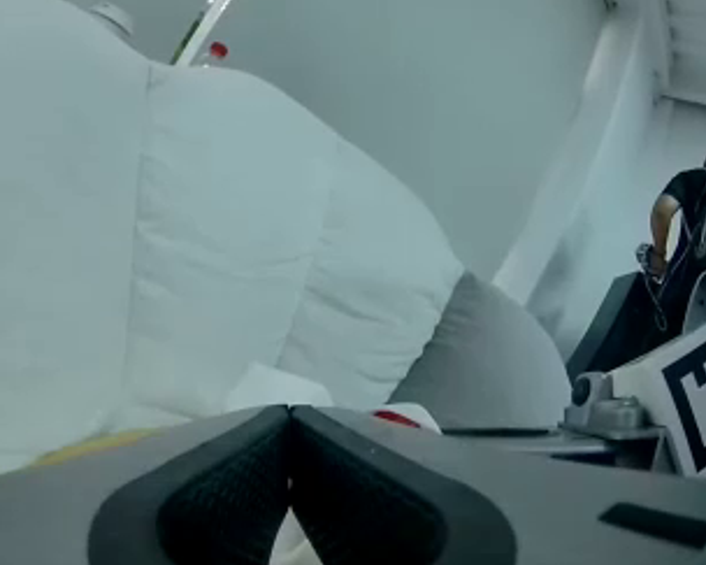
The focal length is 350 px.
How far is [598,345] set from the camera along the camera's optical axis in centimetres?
187.7

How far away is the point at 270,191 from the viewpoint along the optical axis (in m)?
0.330

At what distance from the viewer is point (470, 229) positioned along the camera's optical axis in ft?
5.230

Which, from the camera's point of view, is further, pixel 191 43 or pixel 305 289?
pixel 191 43

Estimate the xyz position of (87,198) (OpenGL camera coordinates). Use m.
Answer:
(-0.184, 0.055, -0.196)

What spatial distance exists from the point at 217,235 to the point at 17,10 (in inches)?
9.84

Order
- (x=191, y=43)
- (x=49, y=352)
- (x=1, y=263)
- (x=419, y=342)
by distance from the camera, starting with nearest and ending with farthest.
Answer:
(x=1, y=263) < (x=49, y=352) < (x=419, y=342) < (x=191, y=43)

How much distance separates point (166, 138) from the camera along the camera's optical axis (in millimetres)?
264

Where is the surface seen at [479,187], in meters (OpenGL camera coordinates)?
(0.567, 0.407, -1.508)

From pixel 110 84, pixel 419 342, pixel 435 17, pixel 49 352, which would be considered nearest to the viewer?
pixel 49 352

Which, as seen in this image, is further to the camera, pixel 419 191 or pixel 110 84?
pixel 419 191

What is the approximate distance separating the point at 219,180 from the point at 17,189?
17.1cm

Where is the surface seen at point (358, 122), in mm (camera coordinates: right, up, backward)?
(29, 478, -991)

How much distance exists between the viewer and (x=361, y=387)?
0.369m

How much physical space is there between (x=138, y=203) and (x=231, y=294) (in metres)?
0.111

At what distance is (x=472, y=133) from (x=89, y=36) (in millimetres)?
1391

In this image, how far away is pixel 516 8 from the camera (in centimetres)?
120.6

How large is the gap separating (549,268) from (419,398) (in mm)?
1793

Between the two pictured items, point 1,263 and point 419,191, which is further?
point 419,191

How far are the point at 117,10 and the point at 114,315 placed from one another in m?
0.630

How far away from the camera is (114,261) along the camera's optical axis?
223mm

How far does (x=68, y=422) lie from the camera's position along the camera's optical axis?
18.5cm

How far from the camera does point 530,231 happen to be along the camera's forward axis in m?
1.913
